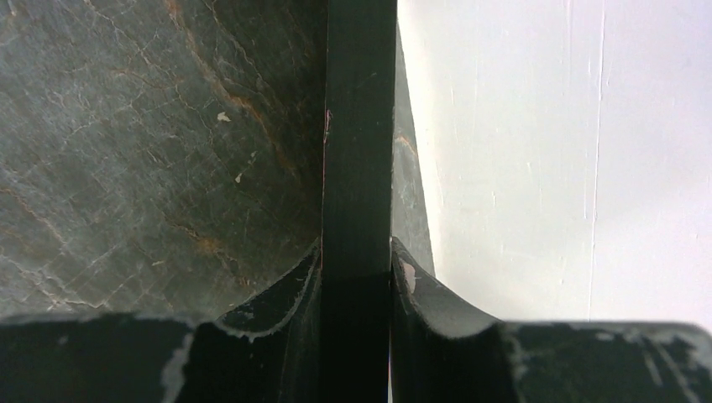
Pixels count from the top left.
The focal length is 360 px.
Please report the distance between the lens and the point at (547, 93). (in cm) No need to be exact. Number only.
47
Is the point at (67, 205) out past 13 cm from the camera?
yes
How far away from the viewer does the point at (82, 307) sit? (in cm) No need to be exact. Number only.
20
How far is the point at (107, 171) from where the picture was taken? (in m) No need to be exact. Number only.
0.21
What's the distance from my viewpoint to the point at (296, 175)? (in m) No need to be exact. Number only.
0.34
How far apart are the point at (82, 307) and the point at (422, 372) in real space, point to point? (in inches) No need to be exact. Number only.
9
